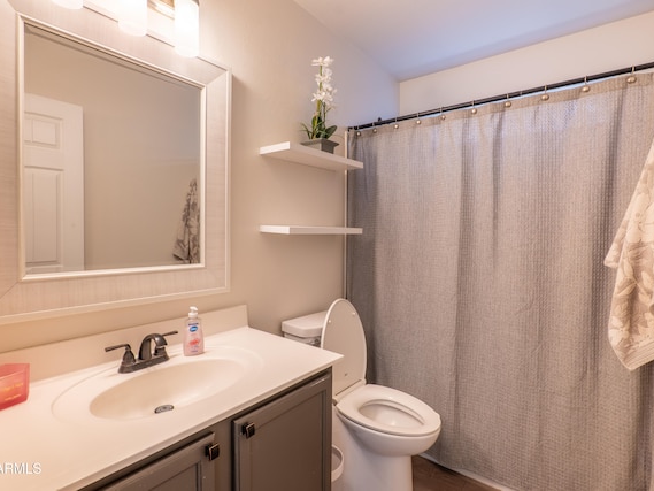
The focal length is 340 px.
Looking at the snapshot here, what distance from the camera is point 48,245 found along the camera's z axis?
99 cm

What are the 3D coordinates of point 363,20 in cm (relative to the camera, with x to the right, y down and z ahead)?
(20, -122, 187)

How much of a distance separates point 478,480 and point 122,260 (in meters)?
2.01

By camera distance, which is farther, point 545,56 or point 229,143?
point 545,56

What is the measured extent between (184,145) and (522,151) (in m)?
1.51

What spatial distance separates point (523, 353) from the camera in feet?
5.42

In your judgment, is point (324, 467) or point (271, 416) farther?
point (324, 467)

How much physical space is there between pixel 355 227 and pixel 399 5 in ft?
3.94

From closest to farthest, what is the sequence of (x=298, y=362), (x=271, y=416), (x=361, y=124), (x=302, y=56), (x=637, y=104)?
(x=271, y=416) < (x=298, y=362) < (x=637, y=104) < (x=302, y=56) < (x=361, y=124)

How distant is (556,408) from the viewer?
1.58 m

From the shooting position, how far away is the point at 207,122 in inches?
53.1

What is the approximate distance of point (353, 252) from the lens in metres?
2.19

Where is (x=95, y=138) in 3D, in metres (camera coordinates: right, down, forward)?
(-0.74, -0.34, 1.09)

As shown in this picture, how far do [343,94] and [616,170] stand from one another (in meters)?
1.41

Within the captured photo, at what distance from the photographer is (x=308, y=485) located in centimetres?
112

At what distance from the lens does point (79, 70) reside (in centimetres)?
105

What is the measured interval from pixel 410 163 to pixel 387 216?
33 centimetres

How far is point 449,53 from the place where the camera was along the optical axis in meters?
2.19

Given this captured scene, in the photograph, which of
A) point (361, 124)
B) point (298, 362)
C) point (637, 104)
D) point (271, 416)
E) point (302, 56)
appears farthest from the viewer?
point (361, 124)

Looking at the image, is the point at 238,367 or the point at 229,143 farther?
the point at 229,143

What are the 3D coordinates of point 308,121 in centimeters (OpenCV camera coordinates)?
(-10, -66, 182)

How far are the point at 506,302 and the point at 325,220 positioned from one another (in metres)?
1.04

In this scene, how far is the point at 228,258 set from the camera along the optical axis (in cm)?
144
